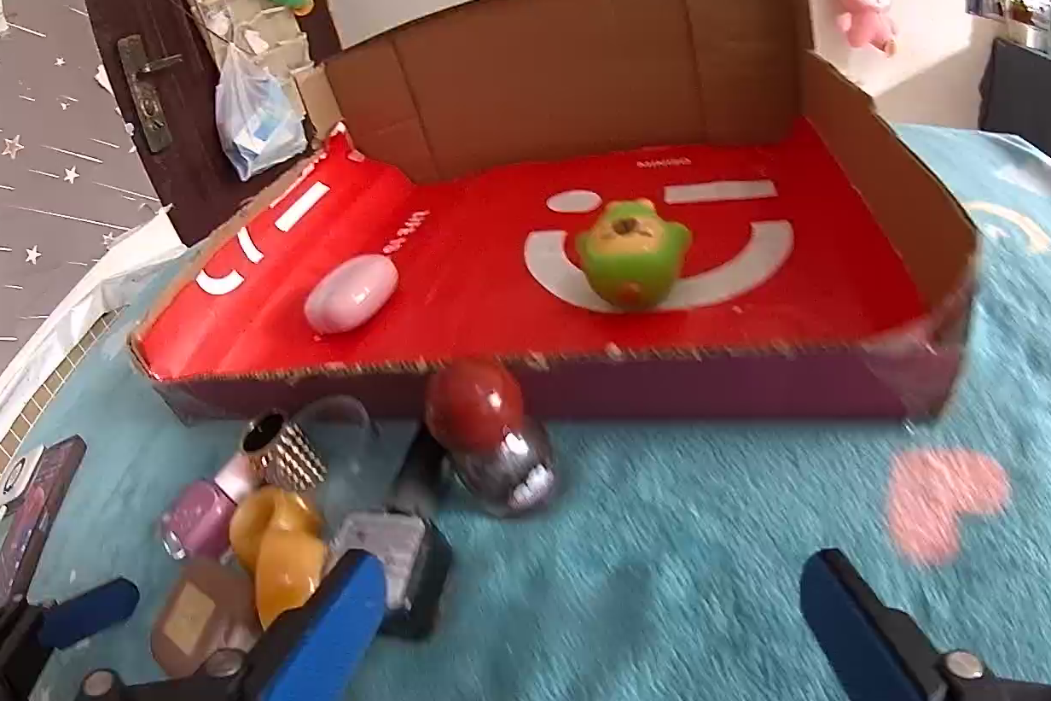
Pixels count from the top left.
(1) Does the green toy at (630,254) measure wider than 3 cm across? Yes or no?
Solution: Yes.
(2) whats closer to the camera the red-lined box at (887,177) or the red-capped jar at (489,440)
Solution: The red-capped jar is closest.
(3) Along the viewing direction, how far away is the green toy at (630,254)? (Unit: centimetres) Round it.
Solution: It's 19 cm away.
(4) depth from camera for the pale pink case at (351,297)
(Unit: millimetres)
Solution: It's roughly 235 mm from the lens.
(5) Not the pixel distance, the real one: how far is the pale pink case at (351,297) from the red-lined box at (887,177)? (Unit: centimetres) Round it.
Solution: ~24 cm
